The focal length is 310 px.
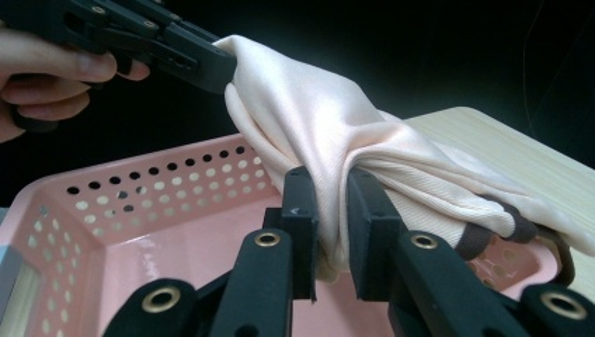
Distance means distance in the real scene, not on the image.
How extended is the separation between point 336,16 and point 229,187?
833mm

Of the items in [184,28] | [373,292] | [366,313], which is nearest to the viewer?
[373,292]

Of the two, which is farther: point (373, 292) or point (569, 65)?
point (569, 65)

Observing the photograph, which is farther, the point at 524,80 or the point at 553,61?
the point at 524,80

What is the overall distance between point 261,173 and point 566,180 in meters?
0.352

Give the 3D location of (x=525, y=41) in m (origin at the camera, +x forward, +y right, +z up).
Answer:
(1.187, 0.896, 0.498)

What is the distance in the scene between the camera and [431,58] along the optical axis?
1239 mm

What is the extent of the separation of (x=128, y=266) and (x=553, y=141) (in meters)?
1.610

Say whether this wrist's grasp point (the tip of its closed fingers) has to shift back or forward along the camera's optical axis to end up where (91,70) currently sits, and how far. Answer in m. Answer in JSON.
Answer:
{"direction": "forward", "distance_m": 0.049}

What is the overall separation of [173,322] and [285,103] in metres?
0.088

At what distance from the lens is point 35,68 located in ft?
0.521

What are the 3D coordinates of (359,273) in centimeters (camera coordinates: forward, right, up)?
(7.8, 1.6, -2.7)

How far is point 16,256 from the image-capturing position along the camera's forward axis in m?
0.185

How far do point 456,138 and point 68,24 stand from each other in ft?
1.436

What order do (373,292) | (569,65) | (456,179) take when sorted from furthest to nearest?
(569,65) → (456,179) → (373,292)

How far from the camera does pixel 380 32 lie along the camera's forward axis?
3.505ft

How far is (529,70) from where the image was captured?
122.2cm

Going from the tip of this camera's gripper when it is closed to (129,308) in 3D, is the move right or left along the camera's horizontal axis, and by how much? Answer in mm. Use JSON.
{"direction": "left", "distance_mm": 38}

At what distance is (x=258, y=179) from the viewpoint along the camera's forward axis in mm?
309

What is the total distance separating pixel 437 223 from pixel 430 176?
15mm

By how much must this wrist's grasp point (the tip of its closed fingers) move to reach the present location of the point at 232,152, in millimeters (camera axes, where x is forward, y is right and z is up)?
(169, -68, 21)

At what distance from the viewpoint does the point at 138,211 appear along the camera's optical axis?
0.273 m

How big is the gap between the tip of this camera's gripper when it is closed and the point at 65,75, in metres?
0.152

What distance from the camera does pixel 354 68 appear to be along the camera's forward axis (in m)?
1.088

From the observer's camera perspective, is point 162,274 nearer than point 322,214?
No

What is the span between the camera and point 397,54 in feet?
3.788

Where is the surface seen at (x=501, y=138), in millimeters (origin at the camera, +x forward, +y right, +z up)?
(426, 288, 42)
